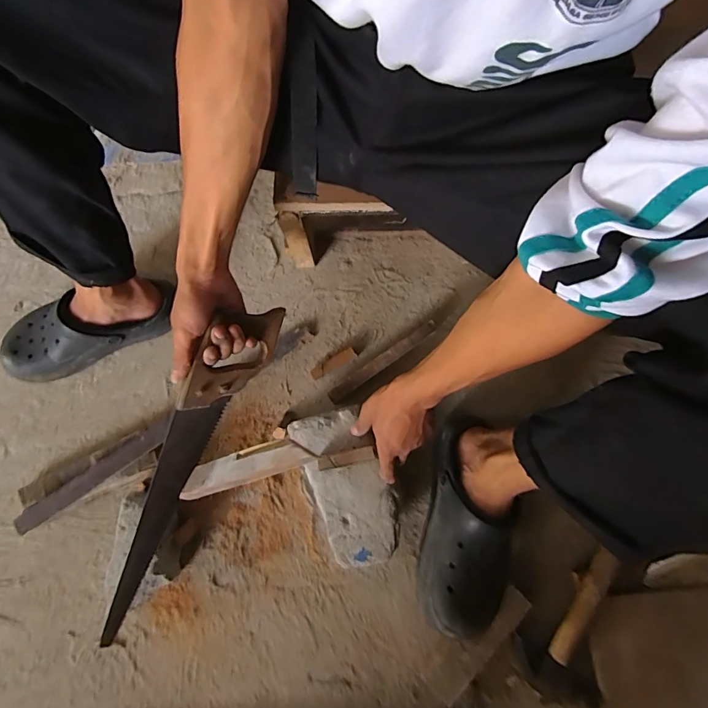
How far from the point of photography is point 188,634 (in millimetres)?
626

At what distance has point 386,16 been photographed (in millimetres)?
216

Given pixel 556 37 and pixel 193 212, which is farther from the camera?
pixel 193 212

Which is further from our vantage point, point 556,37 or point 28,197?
point 28,197

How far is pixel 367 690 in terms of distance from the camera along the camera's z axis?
617 millimetres

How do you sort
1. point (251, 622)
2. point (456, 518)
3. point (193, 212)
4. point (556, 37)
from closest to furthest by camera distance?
point (556, 37) → point (193, 212) → point (456, 518) → point (251, 622)

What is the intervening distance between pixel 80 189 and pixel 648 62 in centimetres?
58.0

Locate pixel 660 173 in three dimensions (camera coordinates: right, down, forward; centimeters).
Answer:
(15.0, -8.9, 20.1)

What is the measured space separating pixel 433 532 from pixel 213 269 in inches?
17.67

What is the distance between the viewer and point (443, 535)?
1.889 feet

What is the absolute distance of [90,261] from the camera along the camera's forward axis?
1.750 feet

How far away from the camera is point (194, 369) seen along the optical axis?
0.467 meters

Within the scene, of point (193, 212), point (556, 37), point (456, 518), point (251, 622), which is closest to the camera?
point (556, 37)

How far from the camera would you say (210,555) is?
2.110ft

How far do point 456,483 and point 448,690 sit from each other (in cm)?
27.2

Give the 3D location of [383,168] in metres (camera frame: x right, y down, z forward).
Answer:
(0.028, -0.184, 0.394)

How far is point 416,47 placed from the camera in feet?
0.772

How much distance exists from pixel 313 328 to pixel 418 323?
177mm

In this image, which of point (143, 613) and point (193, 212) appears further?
point (143, 613)

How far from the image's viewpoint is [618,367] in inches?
26.55

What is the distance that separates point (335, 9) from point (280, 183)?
25.1 centimetres

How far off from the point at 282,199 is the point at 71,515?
0.565 metres

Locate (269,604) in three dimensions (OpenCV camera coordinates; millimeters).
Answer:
(-124, 360, 633)
